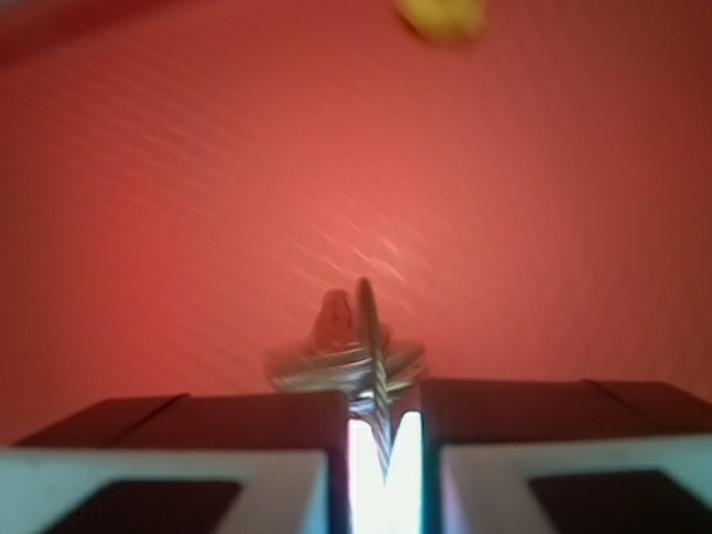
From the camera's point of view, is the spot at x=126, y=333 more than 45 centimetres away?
no
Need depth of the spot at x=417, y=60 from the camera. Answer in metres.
It's about 0.191 metres away.
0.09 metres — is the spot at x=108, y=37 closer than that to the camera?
no
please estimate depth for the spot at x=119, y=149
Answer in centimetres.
The camera is 19.6 centimetres from the spot at x=119, y=149.
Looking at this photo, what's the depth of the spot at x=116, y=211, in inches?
Maybe 7.6 inches.
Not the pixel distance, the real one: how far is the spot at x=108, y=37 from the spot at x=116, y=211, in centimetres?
They're about 8.5 centimetres apart.
